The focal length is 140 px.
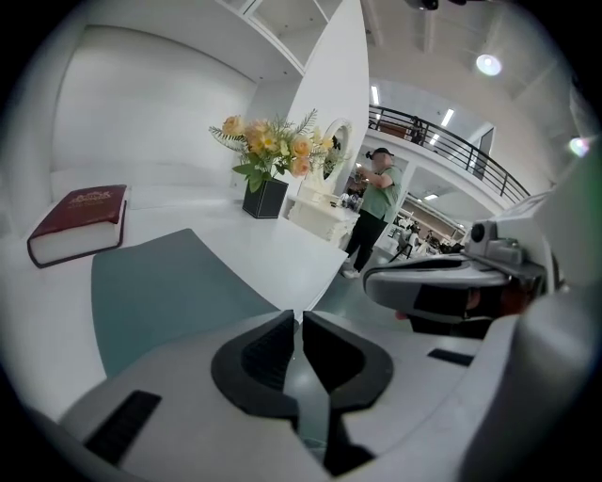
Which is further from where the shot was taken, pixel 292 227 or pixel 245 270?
pixel 292 227

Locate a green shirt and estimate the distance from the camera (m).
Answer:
[376, 203], 1.417 m

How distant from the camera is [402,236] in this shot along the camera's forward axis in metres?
2.566

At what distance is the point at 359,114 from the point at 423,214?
354.2 centimetres

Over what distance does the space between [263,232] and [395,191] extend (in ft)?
4.930

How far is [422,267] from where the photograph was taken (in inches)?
3.84

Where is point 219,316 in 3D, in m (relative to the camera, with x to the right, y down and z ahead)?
(-0.086, 0.080, 0.130)

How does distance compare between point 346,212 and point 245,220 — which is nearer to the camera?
point 245,220

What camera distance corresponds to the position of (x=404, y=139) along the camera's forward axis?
2724 mm

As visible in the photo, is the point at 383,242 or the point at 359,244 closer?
the point at 359,244

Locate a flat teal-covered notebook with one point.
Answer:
(155, 296)

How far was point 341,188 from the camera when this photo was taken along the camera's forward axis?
1996 mm

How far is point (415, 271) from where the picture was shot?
3.39 inches

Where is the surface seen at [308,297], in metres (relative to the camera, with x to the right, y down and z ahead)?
(0.013, 0.084, 0.210)

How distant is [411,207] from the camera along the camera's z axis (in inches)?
137.70

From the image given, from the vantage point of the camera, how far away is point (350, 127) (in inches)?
46.18

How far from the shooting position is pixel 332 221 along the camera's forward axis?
945 millimetres

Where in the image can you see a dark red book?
(81, 221)

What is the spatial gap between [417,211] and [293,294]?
4794 mm

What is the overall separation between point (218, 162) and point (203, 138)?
120 mm
